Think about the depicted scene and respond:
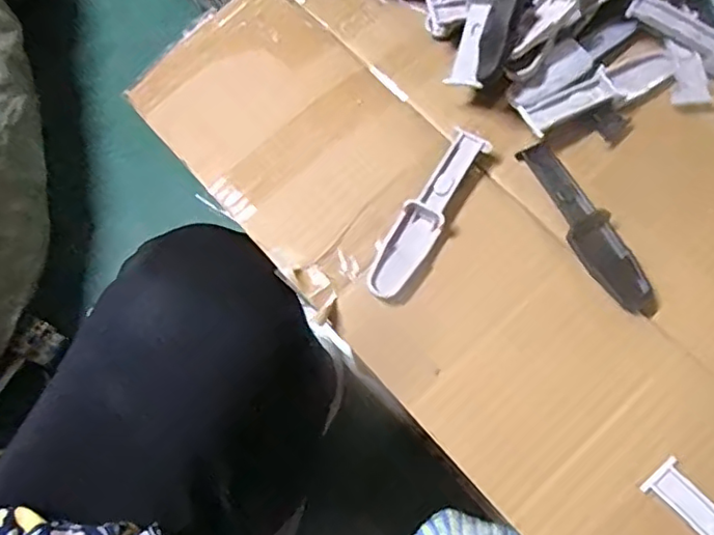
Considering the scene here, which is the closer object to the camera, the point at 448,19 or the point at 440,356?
the point at 440,356

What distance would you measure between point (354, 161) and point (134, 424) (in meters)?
0.19

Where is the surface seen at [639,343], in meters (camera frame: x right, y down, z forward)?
(0.140, 0.038, 0.308)

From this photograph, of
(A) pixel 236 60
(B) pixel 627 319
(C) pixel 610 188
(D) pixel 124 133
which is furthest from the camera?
(D) pixel 124 133

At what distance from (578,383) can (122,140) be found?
701 mm

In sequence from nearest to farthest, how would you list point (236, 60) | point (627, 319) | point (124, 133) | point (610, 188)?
point (627, 319) → point (610, 188) → point (236, 60) → point (124, 133)

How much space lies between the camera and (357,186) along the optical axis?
0.34m

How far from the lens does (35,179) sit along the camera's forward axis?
73.0 centimetres

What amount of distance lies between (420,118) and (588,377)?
16.8 cm

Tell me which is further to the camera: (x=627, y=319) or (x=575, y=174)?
(x=575, y=174)

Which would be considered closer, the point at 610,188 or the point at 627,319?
the point at 627,319

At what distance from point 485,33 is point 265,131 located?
0.13m

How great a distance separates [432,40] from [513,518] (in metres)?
0.27

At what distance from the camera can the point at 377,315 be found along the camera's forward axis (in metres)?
0.32

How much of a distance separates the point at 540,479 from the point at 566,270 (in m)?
0.10

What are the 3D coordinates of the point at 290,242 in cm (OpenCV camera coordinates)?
(-3.6, -1.4, 33.6)

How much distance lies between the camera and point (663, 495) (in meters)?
0.28

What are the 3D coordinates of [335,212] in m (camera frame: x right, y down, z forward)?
(-0.012, -0.030, 0.340)

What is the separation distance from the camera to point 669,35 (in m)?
0.36

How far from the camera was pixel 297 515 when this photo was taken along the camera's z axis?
33.1cm

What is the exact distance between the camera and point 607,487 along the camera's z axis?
11.33 inches

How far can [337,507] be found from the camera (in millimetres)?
333

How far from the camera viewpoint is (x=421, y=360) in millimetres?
316
